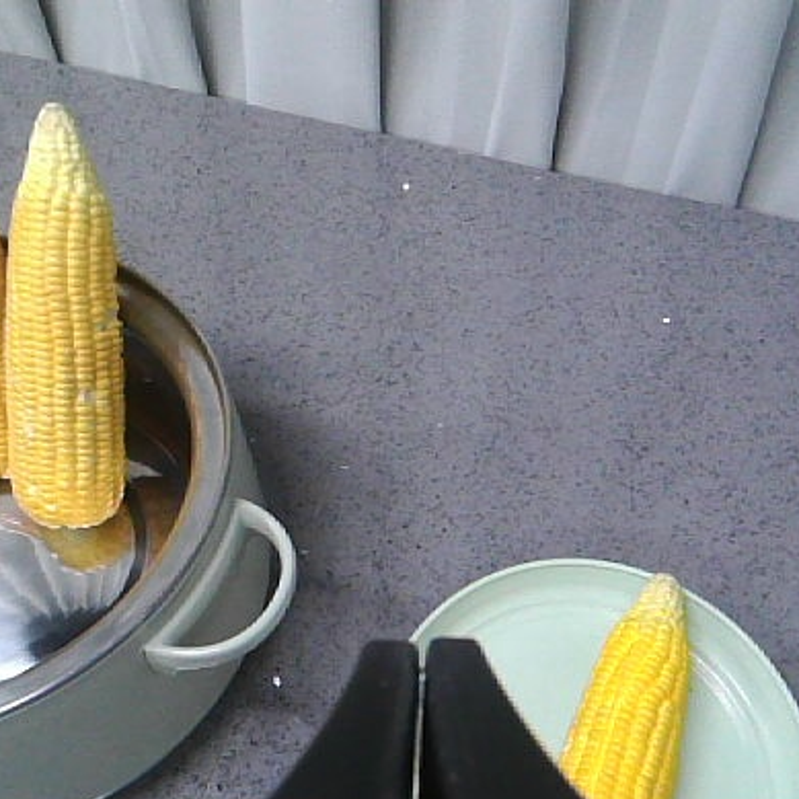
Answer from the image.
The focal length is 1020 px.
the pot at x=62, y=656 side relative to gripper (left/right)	Left.
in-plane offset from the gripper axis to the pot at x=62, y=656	12.2 centimetres to the left and 12.2 centimetres down.
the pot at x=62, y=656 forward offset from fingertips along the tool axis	20.8 centimetres.
